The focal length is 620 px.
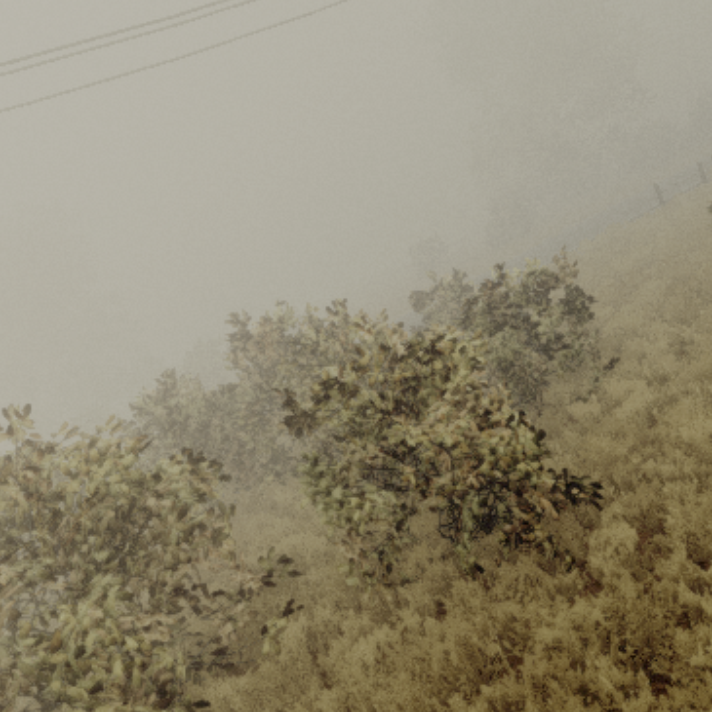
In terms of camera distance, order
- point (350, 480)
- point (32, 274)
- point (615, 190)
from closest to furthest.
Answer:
point (350, 480) → point (615, 190) → point (32, 274)

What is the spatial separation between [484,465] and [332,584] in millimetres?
2674

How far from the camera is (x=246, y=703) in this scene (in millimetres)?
6075

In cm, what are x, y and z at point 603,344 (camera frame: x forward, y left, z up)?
(1172, -474, 21)

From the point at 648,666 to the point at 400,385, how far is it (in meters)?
3.47

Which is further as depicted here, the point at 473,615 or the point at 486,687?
the point at 473,615

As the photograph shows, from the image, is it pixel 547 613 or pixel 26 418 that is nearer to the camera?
pixel 547 613

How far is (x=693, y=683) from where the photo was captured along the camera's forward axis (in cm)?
384

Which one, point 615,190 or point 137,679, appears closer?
point 137,679

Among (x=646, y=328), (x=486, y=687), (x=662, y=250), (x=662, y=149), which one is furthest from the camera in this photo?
(x=662, y=149)

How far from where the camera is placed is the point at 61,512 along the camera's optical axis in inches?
249

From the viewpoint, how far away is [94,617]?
548 cm

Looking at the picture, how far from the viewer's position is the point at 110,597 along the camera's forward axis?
5604 millimetres

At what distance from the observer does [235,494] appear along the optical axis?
13432 millimetres

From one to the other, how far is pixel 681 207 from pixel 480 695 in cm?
2240

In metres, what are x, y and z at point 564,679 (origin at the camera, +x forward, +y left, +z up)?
(4.60, -1.60, -2.47)

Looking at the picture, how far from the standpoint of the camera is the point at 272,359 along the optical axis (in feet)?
40.2

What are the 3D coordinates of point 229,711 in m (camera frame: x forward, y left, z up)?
(6.41, 1.30, -3.69)
